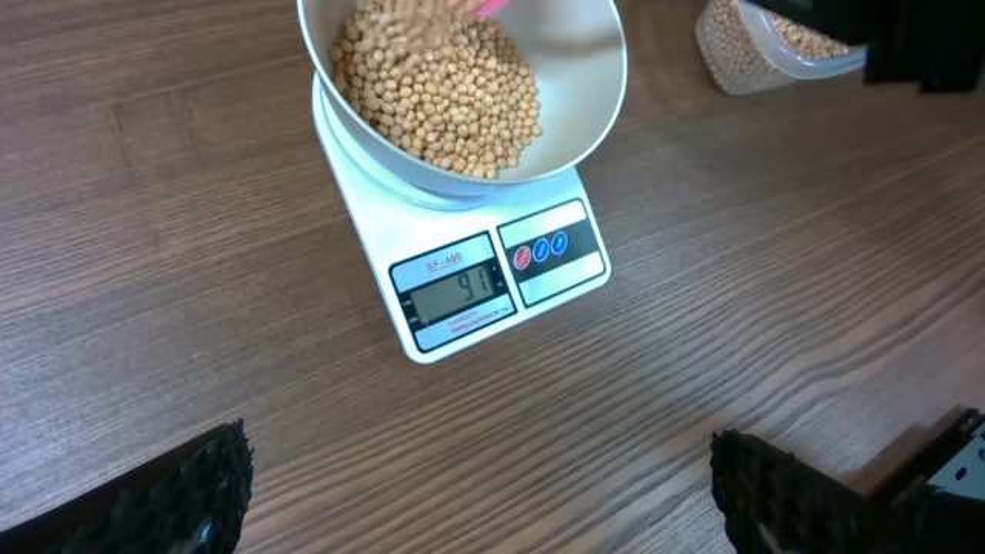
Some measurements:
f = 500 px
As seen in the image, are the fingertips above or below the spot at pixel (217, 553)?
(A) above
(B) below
A
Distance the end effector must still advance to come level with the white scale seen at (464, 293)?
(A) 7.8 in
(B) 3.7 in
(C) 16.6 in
A
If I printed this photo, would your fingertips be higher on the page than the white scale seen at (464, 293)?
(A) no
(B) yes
A
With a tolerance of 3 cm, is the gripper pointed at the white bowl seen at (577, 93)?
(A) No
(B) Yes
A
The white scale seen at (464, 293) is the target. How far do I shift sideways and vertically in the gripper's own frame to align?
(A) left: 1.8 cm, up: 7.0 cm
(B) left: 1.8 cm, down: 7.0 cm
B
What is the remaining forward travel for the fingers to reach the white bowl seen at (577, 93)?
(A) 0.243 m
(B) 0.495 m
A
